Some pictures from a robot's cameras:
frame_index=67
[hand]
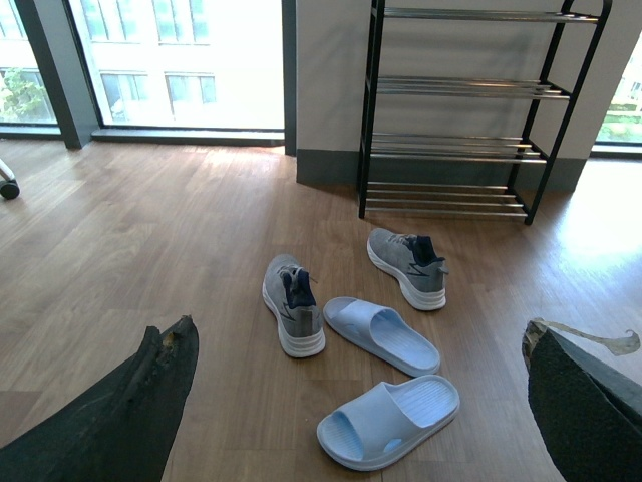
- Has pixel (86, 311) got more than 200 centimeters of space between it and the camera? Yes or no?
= No.
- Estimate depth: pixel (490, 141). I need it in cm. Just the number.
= 126.7
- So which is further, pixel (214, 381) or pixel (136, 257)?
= pixel (136, 257)
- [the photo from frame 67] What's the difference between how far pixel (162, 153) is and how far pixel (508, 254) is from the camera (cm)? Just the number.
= 57.0
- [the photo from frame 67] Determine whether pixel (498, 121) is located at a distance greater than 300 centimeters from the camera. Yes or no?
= No.
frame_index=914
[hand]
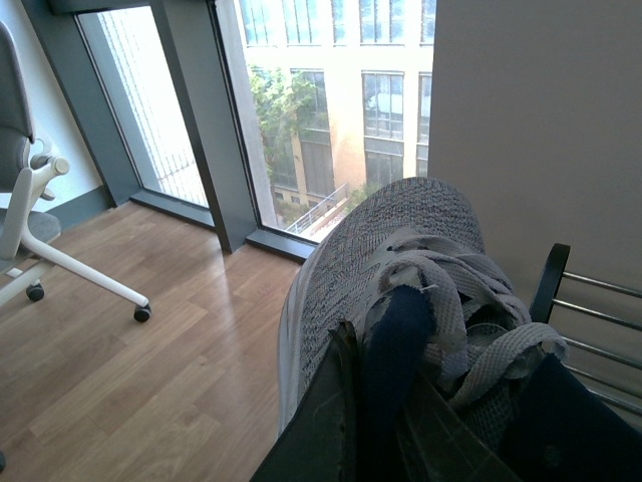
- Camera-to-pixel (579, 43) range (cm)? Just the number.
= 41.8
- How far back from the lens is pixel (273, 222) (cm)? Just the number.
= 160.0
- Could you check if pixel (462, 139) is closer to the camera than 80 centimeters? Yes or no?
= Yes.
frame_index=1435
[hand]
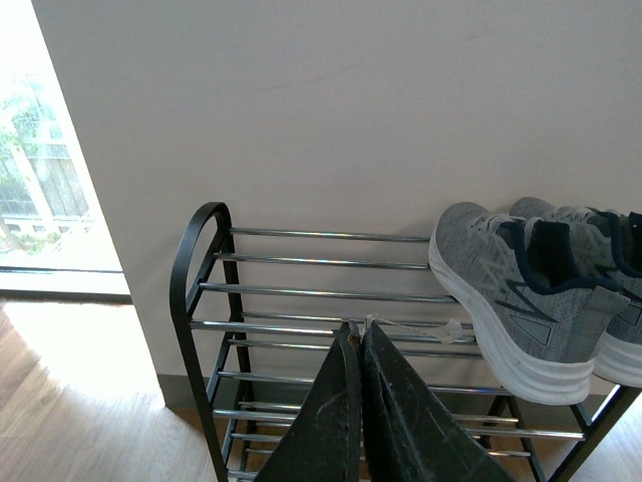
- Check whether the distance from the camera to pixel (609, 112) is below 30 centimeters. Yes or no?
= No.
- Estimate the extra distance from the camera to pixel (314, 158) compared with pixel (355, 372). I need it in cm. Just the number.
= 43.6
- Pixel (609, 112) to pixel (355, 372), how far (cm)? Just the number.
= 54.8
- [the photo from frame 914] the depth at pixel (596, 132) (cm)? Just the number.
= 45.0
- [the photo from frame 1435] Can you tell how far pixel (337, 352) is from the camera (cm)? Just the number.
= 8.3
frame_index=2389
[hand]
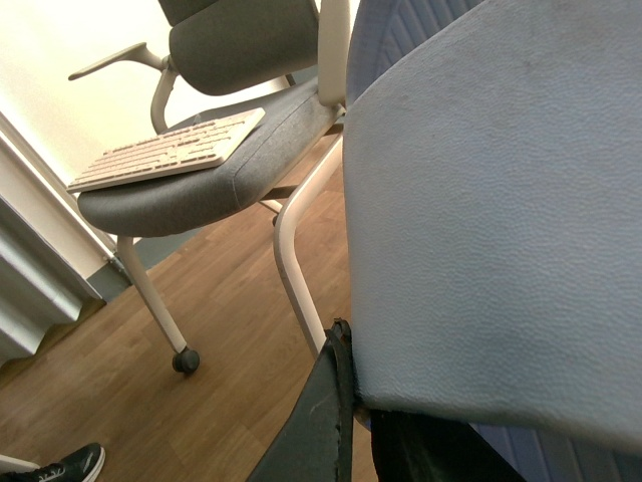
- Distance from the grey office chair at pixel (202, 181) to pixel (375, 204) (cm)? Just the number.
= 47.5
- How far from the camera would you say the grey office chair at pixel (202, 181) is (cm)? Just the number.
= 51.7
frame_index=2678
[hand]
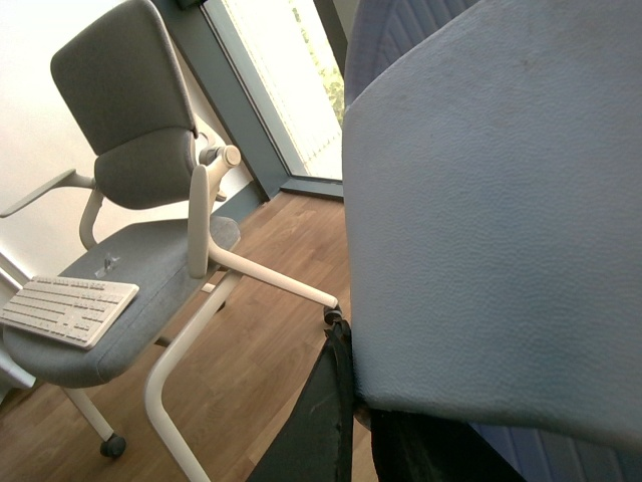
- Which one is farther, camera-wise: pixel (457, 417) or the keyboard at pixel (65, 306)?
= keyboard at pixel (65, 306)
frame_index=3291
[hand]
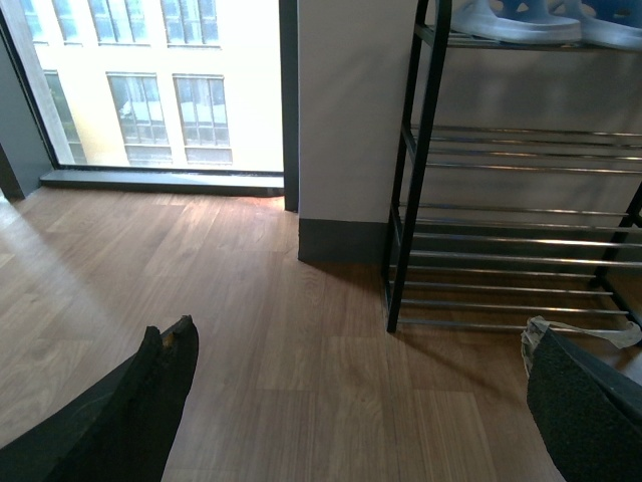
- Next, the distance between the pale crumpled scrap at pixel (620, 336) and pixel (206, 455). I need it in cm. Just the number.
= 76.5
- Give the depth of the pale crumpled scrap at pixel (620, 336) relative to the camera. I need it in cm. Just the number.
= 74.8
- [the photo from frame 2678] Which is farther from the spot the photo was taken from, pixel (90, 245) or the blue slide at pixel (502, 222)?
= pixel (90, 245)
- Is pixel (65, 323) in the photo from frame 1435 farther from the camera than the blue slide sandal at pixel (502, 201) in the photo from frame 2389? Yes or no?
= Yes.
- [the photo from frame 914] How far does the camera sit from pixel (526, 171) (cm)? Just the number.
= 51.5
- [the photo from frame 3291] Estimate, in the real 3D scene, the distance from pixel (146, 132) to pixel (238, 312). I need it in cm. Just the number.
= 83.4
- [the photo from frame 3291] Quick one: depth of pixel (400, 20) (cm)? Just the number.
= 64.5
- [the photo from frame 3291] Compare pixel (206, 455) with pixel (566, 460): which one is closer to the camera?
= pixel (566, 460)
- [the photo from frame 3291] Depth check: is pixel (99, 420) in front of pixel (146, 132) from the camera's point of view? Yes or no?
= Yes.
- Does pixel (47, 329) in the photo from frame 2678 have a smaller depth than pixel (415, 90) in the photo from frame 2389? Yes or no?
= No.
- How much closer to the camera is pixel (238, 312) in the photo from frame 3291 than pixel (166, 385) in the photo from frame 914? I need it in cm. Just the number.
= 22.6
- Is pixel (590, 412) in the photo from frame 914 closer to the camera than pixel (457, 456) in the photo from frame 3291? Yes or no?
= Yes.
